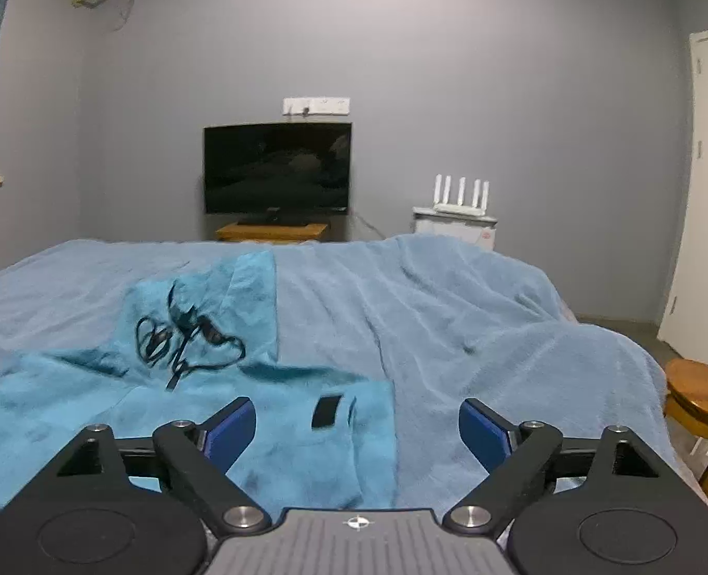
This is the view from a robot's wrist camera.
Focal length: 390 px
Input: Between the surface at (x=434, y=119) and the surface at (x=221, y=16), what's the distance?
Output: 4.5 feet
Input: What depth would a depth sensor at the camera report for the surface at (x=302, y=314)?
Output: 2.3 feet
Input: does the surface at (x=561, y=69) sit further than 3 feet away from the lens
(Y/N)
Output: Y
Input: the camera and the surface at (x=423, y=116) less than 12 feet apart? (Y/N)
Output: Y
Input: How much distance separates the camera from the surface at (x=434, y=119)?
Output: 5.9 feet
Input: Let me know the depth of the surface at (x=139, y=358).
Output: 1.7 feet
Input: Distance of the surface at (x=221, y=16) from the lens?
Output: 5.7 feet
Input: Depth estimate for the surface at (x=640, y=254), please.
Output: 6.1 feet
